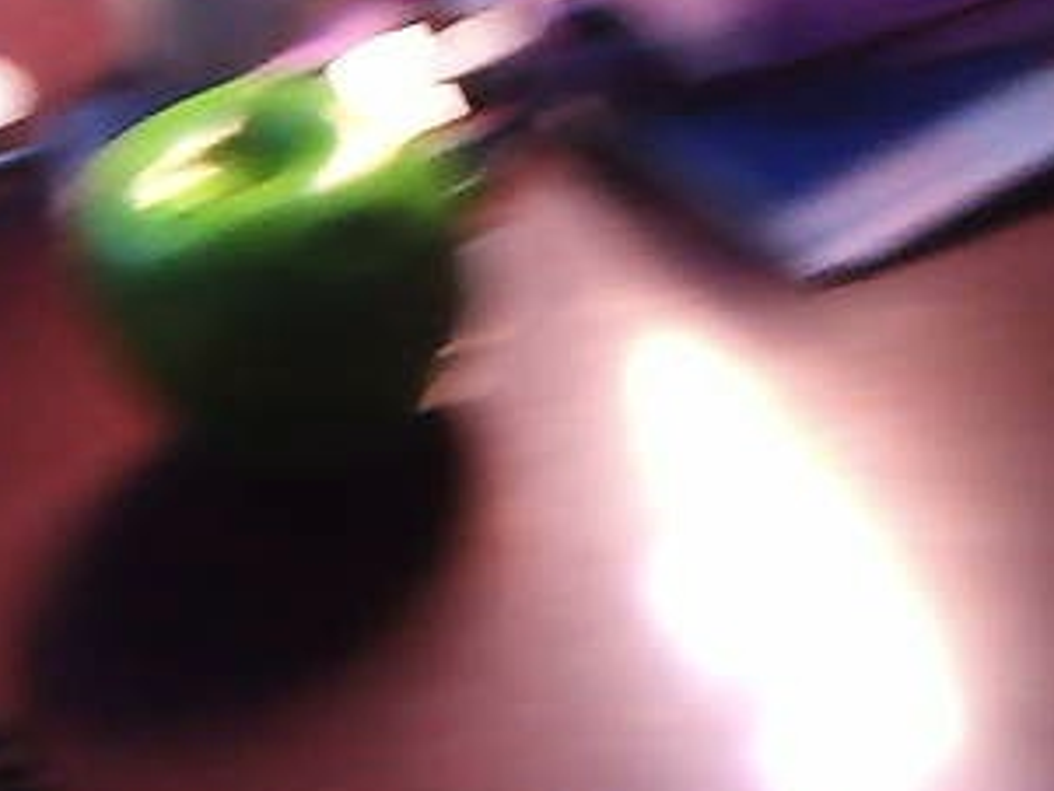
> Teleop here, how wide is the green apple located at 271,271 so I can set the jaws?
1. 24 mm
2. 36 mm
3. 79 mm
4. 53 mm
3. 79 mm
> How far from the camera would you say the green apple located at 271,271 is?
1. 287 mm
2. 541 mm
1. 287 mm
